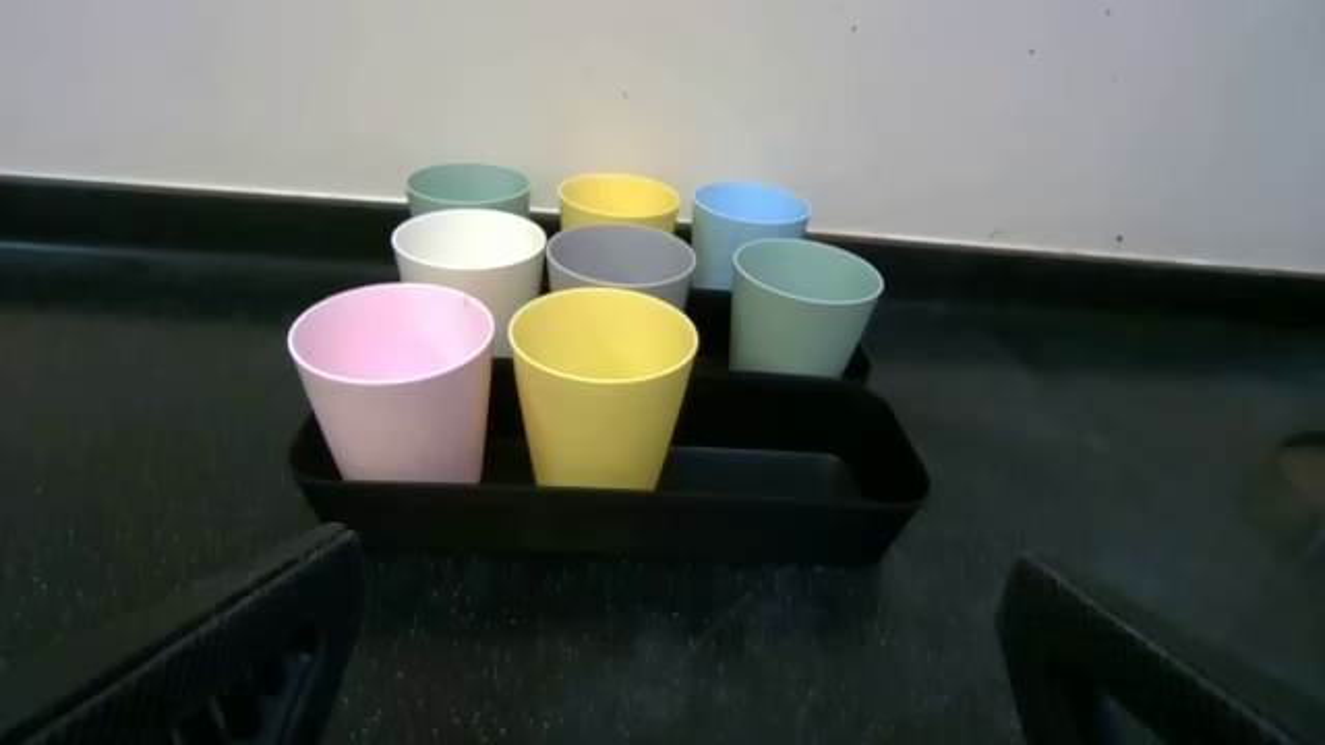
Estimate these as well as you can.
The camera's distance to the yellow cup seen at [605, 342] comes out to 11.8 in.
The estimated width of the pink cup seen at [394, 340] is 2.5 in.
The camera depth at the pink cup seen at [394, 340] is 10.9 in.
